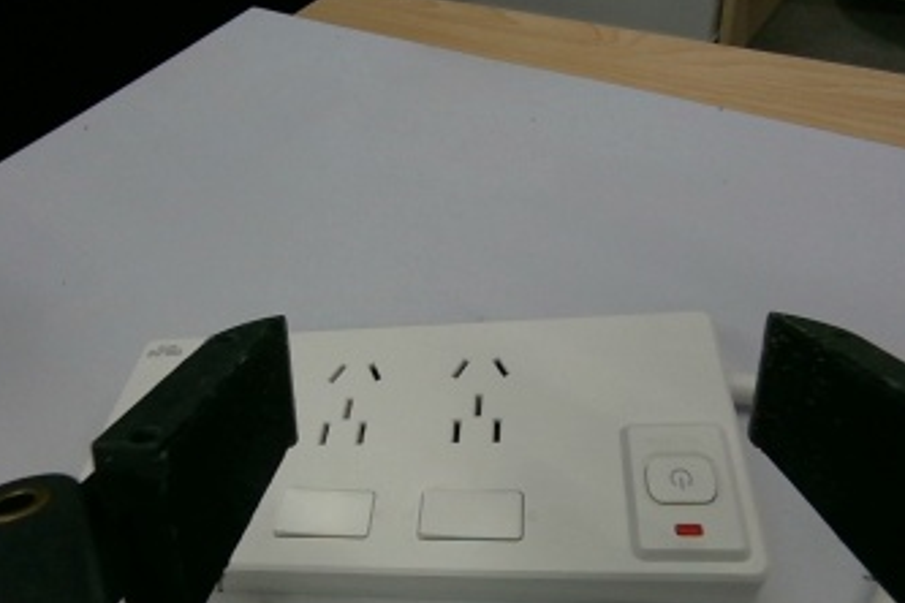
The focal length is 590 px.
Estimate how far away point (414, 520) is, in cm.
16.8
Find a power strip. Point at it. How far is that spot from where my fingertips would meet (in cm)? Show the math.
Where the fingertips would meet: at (518, 341), depth ≈ 11.2 cm
Power strip: at (515, 463), depth ≈ 17.4 cm
Ahead = object depth - fingertip depth = 17.4 - 11.2 = 6.2 cm
Right of the fingertips ≈ 0.4 cm
Down from the fingertips ≈ 4.0 cm
Straight-line distance = sqrt(ahead^2 + right^2 + down^2) = sqrt(6.2^2 + 0.4^2 + 4.0^2) = 7.4 cm
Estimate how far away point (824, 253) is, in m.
0.233
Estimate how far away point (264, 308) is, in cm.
26.8
